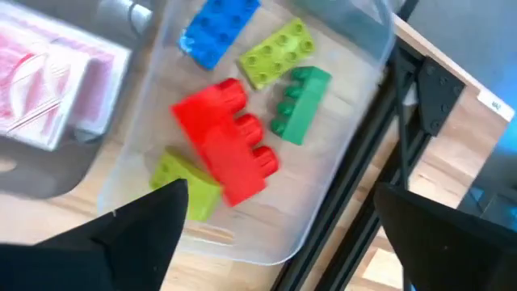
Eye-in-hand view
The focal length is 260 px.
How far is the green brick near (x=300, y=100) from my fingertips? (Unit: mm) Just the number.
121
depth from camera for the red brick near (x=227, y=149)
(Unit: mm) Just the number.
204
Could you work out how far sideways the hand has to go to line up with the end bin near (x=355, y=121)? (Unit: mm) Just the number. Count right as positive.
+90
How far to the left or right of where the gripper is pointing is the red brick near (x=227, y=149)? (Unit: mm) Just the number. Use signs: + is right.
-35
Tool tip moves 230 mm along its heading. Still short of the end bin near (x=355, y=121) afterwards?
no
